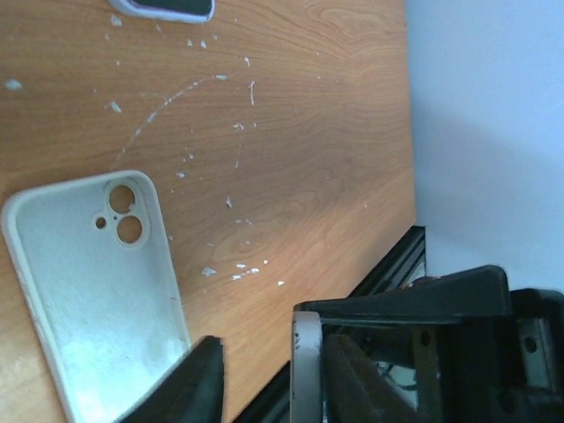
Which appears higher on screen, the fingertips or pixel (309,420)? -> the fingertips
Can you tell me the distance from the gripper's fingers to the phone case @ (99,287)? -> 5.3 in
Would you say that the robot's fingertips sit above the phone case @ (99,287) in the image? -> no
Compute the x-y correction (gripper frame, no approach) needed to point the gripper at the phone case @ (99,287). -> left 3.6 in / down 1.6 in
